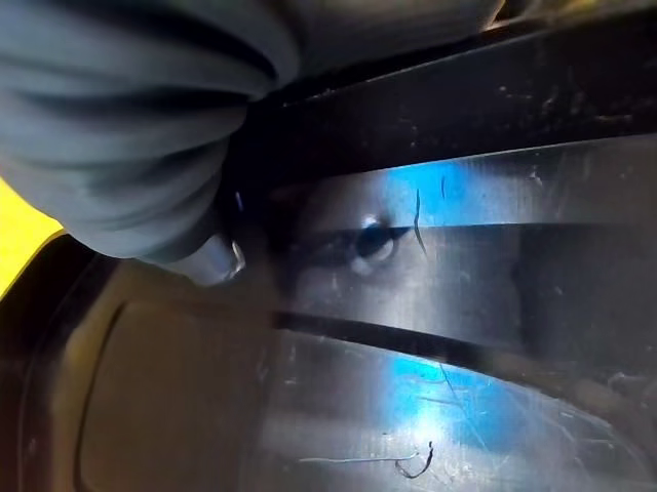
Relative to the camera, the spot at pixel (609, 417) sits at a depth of 6 centimetres.
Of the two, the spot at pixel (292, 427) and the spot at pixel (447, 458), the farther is the spot at pixel (292, 427).
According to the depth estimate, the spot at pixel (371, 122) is 9 centimetres from the camera.
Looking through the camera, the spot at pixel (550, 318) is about 7 centimetres away.
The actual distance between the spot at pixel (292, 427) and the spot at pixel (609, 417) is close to 8 centimetres.
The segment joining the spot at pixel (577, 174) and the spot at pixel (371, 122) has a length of 5 centimetres.
